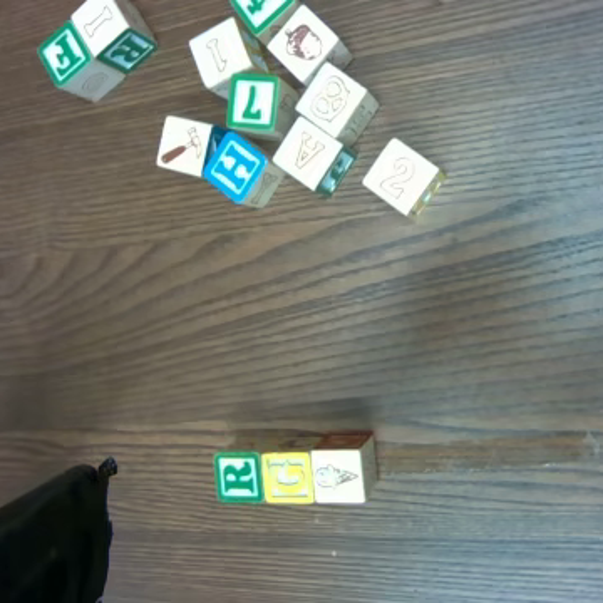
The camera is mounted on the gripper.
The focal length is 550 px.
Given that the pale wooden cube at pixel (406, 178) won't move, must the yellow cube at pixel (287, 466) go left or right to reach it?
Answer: Right
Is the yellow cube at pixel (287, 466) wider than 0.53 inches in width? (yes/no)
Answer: Yes
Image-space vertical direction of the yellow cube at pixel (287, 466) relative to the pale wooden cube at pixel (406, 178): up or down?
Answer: Down
